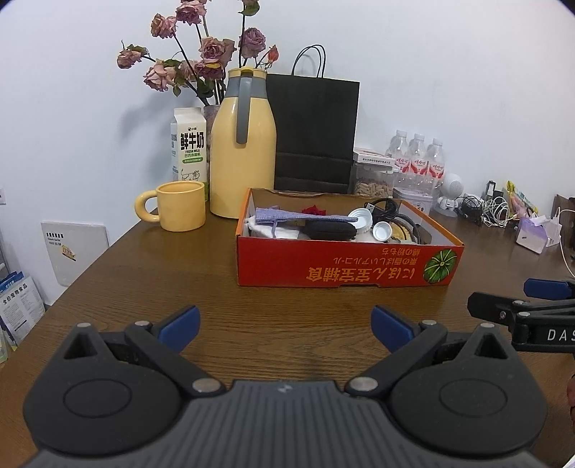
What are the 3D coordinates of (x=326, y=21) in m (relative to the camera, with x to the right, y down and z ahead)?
(0.116, -0.622, 0.570)

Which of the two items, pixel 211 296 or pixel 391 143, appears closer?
pixel 211 296

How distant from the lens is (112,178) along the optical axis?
2.516ft

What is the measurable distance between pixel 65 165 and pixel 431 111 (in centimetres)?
129.3

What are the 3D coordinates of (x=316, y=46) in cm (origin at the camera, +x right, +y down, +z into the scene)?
(8.7, -54.0, 60.4)

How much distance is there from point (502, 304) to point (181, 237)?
0.476 m

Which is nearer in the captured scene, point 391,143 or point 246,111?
point 246,111

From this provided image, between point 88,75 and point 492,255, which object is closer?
point 492,255

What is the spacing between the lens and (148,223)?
1.651 feet

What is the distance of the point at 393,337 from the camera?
4.33 inches

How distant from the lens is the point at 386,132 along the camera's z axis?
710mm

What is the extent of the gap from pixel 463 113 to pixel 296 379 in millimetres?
901

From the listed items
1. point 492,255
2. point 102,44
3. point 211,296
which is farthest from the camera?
point 102,44

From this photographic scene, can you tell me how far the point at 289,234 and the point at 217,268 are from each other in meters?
0.114

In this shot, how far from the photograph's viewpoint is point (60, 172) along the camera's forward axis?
74.6 centimetres

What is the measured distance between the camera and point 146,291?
1.012 ft

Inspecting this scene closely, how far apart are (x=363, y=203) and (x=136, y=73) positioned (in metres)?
0.774

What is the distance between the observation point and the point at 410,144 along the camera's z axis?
0.712 metres

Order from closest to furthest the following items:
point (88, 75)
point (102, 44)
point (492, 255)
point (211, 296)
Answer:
point (211, 296), point (492, 255), point (102, 44), point (88, 75)

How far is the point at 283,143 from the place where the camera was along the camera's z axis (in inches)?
24.90

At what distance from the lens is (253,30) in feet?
1.473

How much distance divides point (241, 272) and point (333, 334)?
0.439 feet

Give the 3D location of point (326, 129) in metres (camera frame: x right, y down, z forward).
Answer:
(0.100, -0.269, 0.607)
